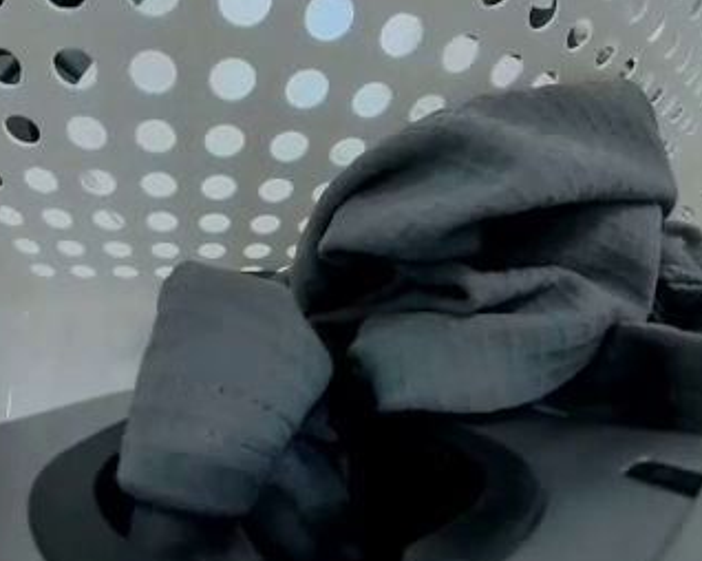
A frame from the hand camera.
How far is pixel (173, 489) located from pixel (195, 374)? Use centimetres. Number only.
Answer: 2.4
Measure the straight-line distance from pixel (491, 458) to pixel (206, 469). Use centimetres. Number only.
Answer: 6.1
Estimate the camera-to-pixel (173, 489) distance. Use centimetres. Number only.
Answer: 5.8
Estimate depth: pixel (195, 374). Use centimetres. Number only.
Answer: 6.2
